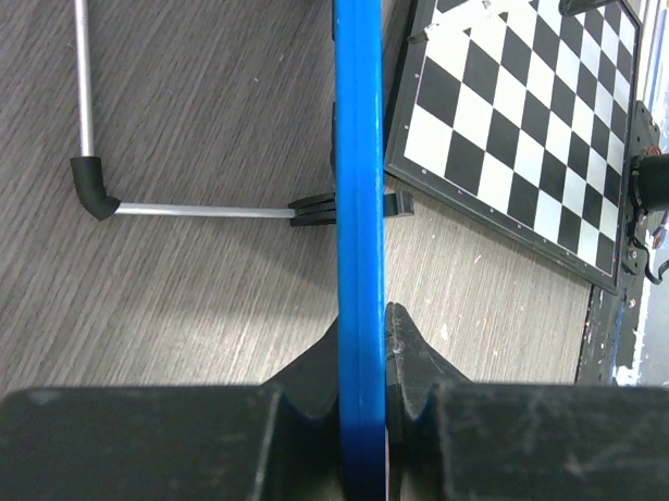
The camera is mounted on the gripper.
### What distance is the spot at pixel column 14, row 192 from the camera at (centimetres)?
Its depth is about 19.0 cm.

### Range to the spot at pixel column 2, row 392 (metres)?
The depth is 0.185 m.

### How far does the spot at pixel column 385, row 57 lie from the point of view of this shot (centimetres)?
29.3 cm from the camera.

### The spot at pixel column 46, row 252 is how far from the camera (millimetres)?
Its depth is about 195 mm.

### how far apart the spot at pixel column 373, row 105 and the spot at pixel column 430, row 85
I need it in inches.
roughly 9.8 in

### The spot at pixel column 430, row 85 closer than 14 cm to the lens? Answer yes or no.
No.

